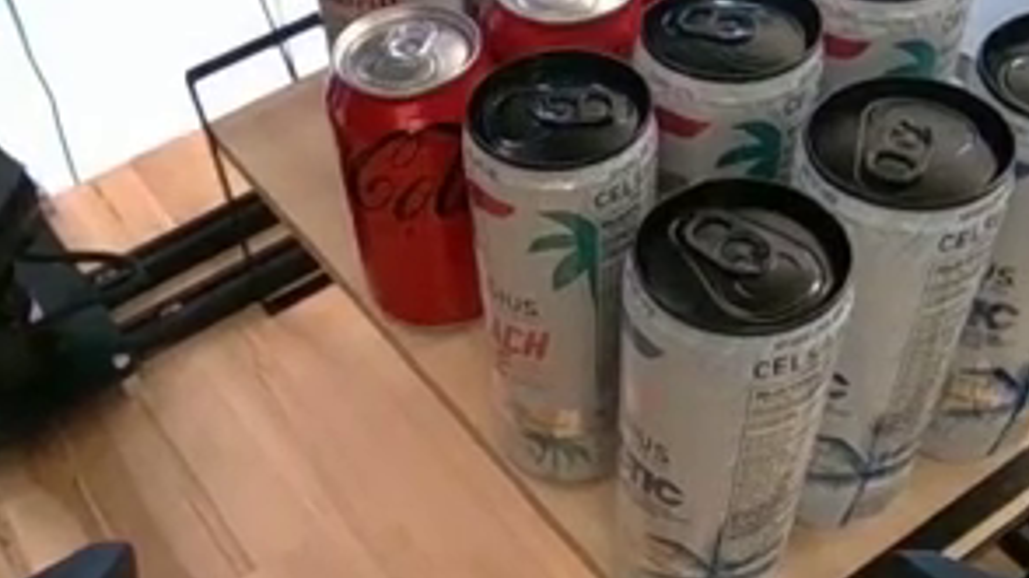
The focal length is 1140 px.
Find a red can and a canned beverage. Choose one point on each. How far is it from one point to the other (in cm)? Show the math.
Red can: at (404, 57), depth ~ 40.9 cm
Canned beverage: at (561, 148), depth ~ 32.1 cm
Difference in the image plane ~ 7.0 cm
Depth difference = 40.9 - 32.1 = 8.8 cm
Distance = sqrt(difference in the image plane**2 + depth difference**2) = sqrt(7.0**2 + 8.8**2) = 11.2 cm
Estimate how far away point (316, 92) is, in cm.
60.3
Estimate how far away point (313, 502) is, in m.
0.618
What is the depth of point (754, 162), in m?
0.345
